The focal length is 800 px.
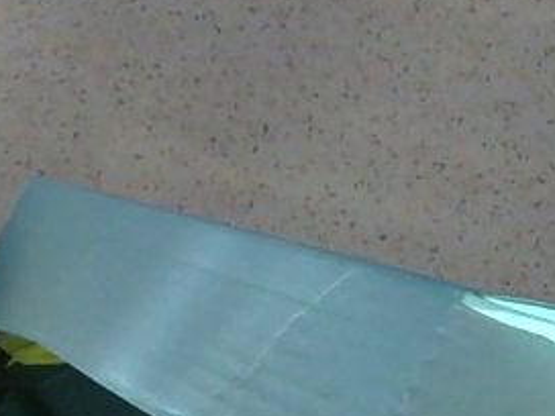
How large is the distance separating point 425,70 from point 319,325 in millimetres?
289

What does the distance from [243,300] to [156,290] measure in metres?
0.026

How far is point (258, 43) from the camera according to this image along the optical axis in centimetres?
41.7

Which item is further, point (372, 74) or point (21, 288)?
point (372, 74)

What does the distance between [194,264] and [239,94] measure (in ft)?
0.849

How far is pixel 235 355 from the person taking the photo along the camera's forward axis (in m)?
0.140

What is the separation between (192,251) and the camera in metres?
0.162

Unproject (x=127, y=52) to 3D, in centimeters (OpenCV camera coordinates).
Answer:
(-7.9, -8.1, 42.5)

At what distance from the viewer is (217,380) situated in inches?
5.49

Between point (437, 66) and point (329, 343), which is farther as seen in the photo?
point (437, 66)

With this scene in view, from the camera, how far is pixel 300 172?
0.393 meters

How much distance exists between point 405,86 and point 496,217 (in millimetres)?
79

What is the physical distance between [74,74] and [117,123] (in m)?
0.039

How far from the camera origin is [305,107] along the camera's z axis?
1.323ft

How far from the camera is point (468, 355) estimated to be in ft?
0.391

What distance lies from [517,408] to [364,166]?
0.912ft

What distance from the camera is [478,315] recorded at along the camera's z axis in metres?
0.121

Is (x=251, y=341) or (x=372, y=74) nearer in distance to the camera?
(x=251, y=341)

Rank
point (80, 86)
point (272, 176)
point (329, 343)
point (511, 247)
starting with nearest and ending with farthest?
point (329, 343), point (511, 247), point (272, 176), point (80, 86)

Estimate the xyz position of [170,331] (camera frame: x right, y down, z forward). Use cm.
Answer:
(-2.1, 2.4, 15.4)

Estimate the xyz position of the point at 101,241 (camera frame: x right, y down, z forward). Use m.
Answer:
(-0.042, 0.008, 0.187)

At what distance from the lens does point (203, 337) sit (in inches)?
5.81

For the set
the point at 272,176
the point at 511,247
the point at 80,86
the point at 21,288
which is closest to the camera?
the point at 21,288
